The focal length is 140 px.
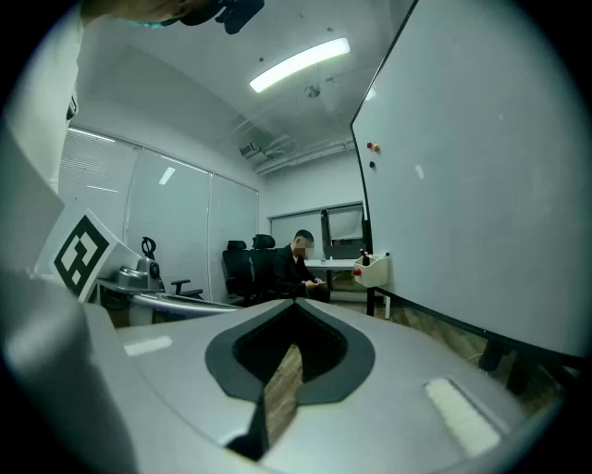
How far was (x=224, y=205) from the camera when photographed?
2383 mm

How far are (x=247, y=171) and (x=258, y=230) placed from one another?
134.7cm

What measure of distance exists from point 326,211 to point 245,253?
1761 millimetres

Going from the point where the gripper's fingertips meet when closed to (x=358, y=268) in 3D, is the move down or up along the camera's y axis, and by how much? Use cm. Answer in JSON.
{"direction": "down", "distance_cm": 8.6}

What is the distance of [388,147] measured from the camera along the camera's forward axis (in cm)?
41.0

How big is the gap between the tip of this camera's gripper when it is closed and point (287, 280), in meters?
1.243

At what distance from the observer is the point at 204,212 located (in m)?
2.055

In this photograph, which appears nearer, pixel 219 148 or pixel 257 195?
pixel 219 148

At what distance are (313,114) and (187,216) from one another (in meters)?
2.787

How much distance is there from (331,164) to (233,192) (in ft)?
6.646

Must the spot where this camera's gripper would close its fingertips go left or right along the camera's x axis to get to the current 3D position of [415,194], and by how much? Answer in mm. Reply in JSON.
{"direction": "right", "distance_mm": 357}

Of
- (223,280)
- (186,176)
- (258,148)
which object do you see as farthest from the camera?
(258,148)

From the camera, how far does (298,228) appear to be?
306.1cm

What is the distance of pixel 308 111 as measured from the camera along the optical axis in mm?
2077

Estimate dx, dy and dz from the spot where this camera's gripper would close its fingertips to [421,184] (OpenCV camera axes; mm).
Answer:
(356, -190, 196)

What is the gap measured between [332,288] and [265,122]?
12.062 feet

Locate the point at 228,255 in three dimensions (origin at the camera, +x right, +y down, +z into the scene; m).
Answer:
(-1.136, 0.359, 2.219)

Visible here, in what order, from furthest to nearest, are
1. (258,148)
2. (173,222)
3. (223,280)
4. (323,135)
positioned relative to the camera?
(258,148), (323,135), (223,280), (173,222)

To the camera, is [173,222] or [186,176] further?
[186,176]

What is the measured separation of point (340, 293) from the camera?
257.7cm

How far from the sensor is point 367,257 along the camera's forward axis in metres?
0.499

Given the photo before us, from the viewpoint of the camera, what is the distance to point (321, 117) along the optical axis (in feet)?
7.131

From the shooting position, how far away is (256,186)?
10.262 feet

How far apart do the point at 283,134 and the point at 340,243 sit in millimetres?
2593

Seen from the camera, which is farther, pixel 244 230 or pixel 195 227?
pixel 244 230

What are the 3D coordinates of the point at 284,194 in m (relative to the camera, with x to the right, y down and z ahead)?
(-0.269, -0.887, 3.113)

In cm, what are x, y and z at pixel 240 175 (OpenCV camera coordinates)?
(-118.9, -123.6, 272.4)
